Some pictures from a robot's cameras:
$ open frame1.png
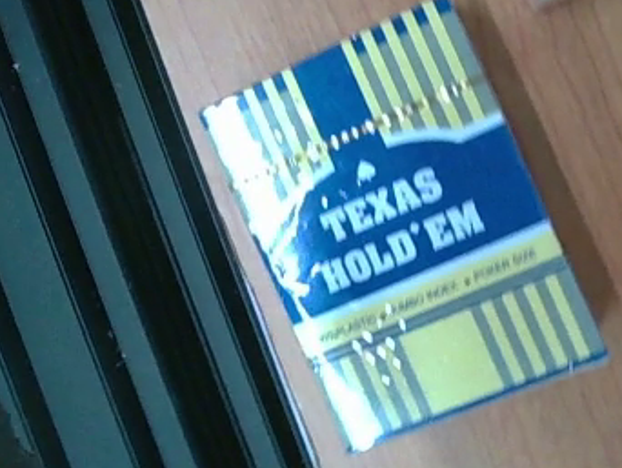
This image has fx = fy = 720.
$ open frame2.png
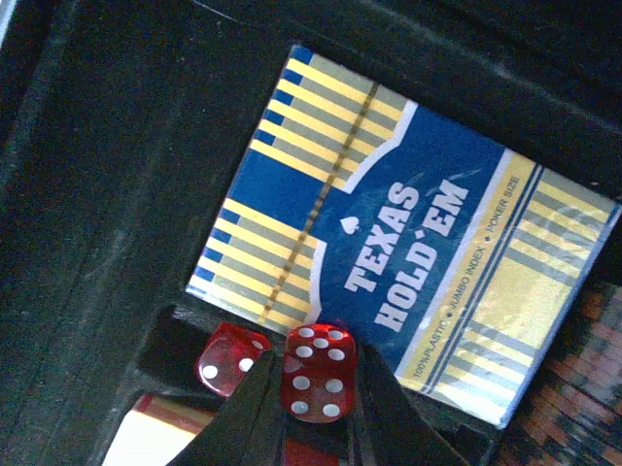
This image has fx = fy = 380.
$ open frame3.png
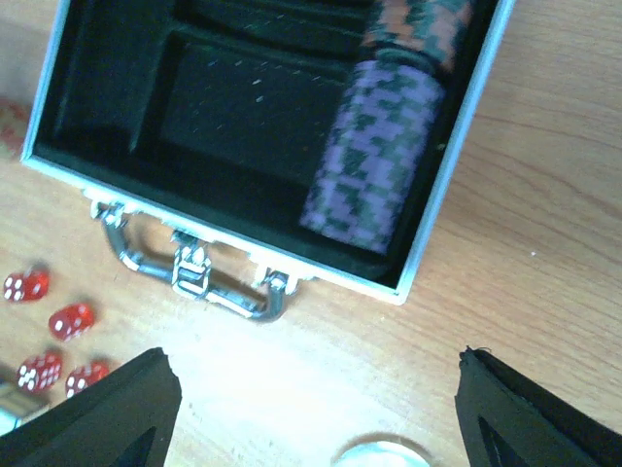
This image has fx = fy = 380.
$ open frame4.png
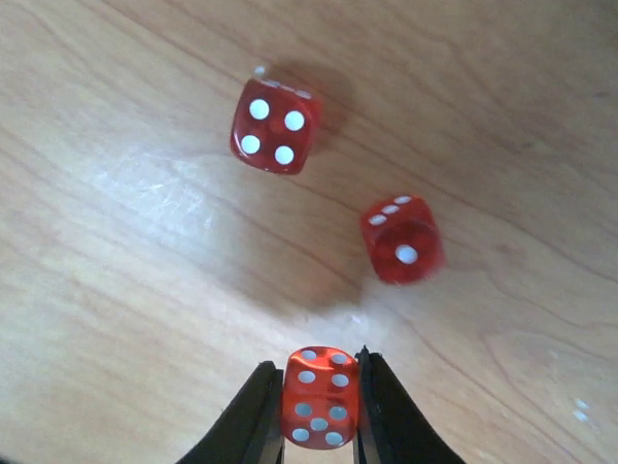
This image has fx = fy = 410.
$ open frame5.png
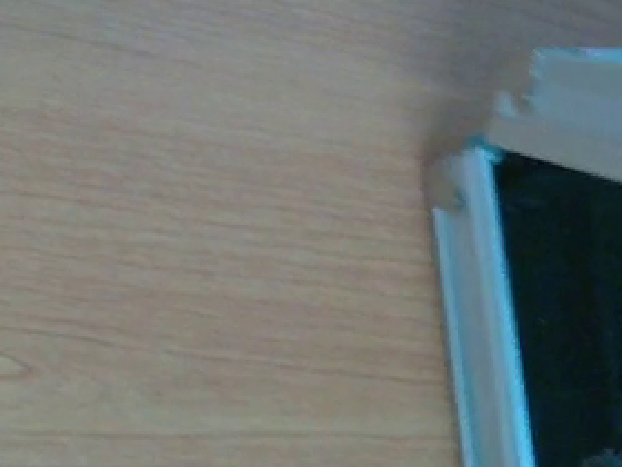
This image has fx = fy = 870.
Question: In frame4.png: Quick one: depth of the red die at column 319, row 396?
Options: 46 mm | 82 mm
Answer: 82 mm

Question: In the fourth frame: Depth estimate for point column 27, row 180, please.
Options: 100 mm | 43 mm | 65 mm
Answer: 100 mm

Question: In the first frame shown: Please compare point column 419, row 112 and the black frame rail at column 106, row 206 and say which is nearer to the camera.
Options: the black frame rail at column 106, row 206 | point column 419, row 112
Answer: point column 419, row 112

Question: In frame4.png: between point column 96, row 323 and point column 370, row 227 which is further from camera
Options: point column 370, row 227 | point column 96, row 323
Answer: point column 96, row 323

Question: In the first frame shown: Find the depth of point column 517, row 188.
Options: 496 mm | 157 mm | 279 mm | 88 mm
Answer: 157 mm

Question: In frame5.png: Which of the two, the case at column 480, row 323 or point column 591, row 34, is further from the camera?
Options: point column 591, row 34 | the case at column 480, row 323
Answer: point column 591, row 34

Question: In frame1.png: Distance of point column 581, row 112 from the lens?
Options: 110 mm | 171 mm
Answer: 171 mm

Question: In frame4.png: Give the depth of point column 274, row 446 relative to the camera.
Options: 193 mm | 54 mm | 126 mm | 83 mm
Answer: 83 mm

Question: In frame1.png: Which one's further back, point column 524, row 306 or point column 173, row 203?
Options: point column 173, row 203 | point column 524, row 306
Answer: point column 173, row 203

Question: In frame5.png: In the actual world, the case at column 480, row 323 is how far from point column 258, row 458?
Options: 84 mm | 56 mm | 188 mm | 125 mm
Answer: 84 mm

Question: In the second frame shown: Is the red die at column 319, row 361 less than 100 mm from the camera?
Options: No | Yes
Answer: Yes

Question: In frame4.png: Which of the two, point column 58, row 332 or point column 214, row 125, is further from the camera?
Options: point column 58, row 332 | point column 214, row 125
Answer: point column 58, row 332

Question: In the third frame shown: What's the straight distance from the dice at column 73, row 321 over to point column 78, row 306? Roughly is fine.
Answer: 10 mm

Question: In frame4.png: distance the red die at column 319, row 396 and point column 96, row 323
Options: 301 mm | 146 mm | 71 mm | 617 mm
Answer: 71 mm

